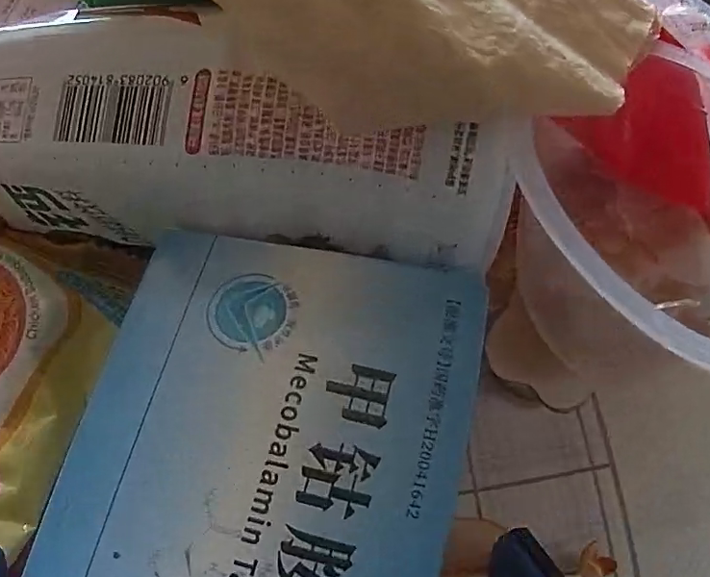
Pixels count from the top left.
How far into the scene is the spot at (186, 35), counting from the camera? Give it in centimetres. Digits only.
11.2

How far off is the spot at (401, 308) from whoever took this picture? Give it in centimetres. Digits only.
11.1

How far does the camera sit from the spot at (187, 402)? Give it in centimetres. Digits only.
10.0

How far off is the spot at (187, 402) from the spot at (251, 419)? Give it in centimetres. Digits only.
1.2

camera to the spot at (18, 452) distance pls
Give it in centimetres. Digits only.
10.9

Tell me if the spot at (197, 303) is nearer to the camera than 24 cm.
yes

